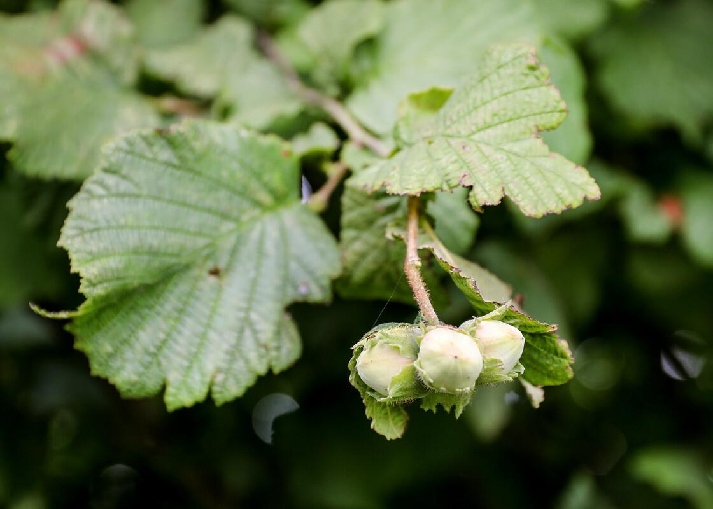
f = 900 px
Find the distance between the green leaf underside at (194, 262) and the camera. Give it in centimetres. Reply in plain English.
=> Approximately 28 centimetres.
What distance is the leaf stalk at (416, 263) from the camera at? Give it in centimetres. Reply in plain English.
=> 23 centimetres or so.
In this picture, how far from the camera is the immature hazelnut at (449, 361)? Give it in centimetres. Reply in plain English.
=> It's about 20 centimetres away.
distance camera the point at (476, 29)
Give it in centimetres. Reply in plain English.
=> Maybe 33 centimetres.
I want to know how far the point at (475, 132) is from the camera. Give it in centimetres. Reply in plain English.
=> Somewhere near 25 centimetres.
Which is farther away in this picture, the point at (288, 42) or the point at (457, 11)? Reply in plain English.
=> It's the point at (288, 42).
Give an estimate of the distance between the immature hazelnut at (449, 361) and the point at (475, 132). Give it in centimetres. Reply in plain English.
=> Just about 8 centimetres.
